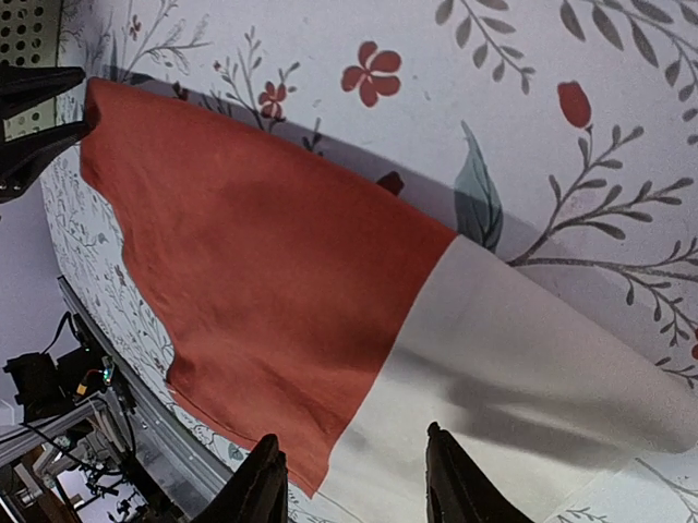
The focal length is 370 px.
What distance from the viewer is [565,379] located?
0.077 m

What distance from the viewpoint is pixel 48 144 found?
0.150m

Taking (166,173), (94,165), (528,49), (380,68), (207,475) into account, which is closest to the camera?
(528,49)

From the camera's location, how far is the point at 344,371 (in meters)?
0.113

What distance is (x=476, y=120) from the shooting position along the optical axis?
74 millimetres

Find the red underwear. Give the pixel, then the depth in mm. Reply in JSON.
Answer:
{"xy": [251, 251], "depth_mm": 121}

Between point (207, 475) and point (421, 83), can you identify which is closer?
point (421, 83)

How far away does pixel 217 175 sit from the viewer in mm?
120

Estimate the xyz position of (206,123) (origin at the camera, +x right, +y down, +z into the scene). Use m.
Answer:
(-0.050, -0.047, 0.117)

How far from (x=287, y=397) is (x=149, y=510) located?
3329mm

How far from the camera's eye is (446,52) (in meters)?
0.072

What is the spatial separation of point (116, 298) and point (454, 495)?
0.315 m

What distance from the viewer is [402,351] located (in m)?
0.100

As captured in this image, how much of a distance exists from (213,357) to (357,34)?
6.07 inches

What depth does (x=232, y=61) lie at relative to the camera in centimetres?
10.9

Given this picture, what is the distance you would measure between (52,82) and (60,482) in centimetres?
463.9

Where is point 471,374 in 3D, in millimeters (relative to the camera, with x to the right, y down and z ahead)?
(32, 31, 92)

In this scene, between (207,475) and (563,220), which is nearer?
(563,220)
